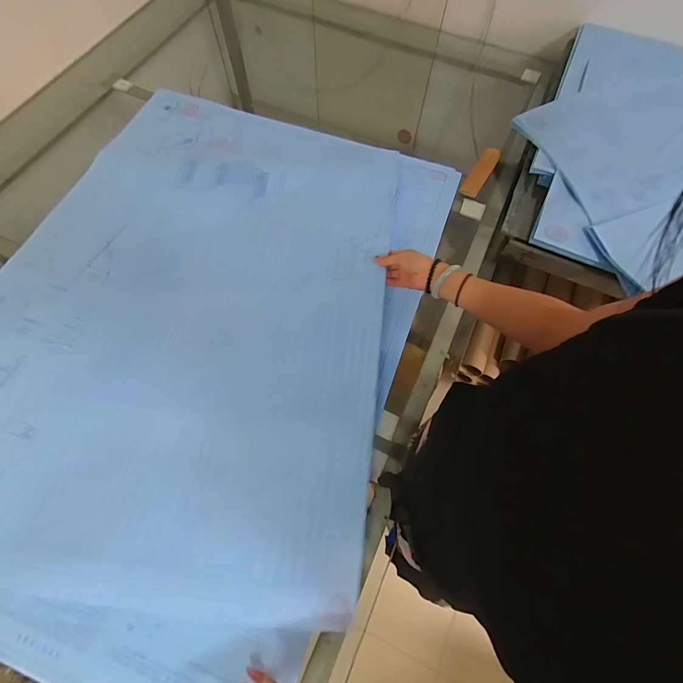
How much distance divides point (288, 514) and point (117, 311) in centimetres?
53.3

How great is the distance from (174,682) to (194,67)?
6.635ft

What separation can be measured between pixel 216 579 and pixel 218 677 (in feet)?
0.446

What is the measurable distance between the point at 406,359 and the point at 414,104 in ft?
3.847

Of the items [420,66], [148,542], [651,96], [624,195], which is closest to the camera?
[148,542]

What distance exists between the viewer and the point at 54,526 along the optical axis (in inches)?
22.54

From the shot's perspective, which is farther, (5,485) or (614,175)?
(614,175)

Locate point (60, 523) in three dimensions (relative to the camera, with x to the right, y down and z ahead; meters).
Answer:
(-0.466, 0.302, 0.574)

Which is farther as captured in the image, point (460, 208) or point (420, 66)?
point (420, 66)

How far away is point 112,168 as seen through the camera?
0.860m

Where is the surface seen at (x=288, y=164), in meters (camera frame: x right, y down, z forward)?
(-0.130, -0.433, 0.849)

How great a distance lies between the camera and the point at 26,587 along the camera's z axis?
0.539m

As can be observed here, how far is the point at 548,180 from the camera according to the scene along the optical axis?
0.802m

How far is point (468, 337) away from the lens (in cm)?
114.3

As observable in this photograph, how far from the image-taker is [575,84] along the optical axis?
88.3 centimetres

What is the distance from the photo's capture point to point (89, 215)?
828 mm

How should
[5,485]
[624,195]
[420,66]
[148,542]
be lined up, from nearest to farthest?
[148,542]
[5,485]
[624,195]
[420,66]

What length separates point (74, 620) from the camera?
529 millimetres

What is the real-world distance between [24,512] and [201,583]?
33.9 cm

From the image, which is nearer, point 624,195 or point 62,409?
point 62,409

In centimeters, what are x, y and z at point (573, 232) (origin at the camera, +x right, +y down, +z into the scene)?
(49.5, -23.2, 73.8)

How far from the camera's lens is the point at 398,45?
1145 mm

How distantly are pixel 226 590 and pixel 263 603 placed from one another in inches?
2.31
